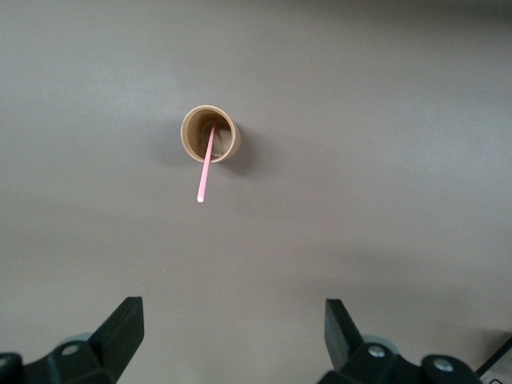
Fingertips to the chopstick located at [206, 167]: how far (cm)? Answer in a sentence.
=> I estimate 31.0 cm.
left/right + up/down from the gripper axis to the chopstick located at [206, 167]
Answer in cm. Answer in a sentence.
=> Go 6.1 cm left and 6.3 cm up.
